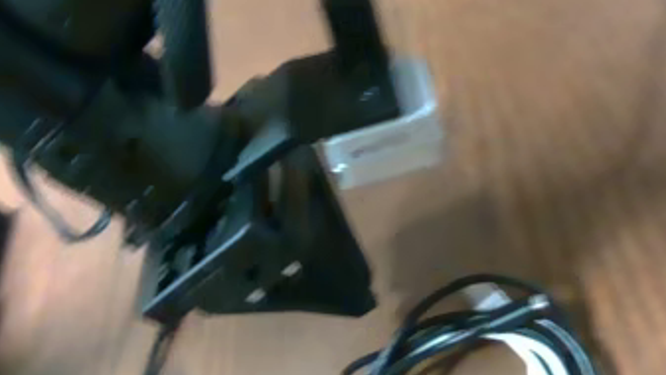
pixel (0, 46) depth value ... 198mm.
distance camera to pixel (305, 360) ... 338mm.
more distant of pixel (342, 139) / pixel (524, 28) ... Pixel (524, 28).
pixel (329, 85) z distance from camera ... 233mm.
